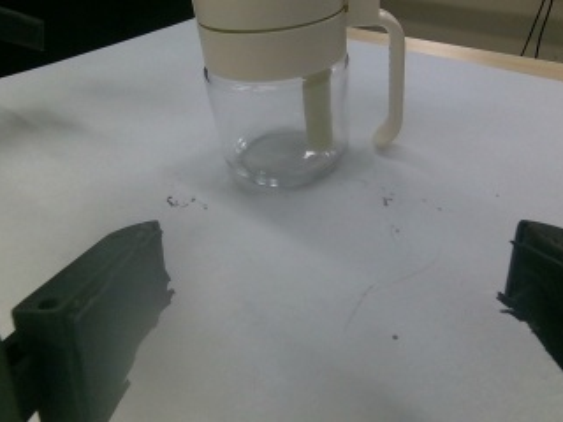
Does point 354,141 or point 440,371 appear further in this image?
point 354,141

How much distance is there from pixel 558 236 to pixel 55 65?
0.536 meters

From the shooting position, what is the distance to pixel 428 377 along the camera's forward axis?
0.457 feet

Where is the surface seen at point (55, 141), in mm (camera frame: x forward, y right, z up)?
(315, -182, 56)

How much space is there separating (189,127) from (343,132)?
14.0 cm

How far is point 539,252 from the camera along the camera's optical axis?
0.076 m

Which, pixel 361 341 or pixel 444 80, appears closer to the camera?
pixel 361 341

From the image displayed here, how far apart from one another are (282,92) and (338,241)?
82mm

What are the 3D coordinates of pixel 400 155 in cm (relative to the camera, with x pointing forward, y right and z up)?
(25.1, 7.9, 3.7)

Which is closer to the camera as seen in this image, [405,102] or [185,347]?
[185,347]

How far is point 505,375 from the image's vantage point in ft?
0.446

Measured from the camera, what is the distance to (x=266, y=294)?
0.581ft

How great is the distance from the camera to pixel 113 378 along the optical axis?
0.226ft

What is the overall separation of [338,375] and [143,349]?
82 mm

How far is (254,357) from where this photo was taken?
0.154 m

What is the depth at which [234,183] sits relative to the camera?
247 mm

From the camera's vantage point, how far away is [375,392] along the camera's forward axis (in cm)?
13.7

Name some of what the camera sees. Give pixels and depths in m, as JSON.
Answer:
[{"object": "jar", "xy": [280, 123], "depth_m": 0.207}]
